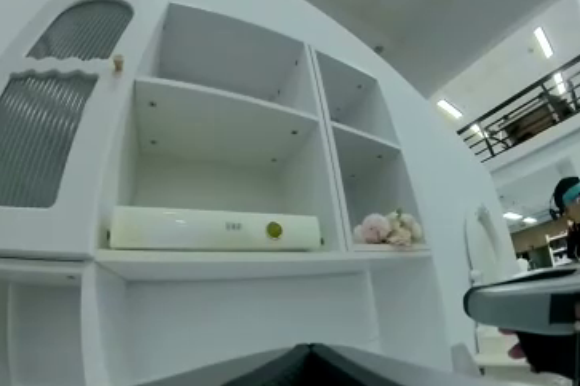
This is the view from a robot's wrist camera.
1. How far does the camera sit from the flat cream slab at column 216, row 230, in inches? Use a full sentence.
The flat cream slab at column 216, row 230 appears at a camera distance of 13.1 in.
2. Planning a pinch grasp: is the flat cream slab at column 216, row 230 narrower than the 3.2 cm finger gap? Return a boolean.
false
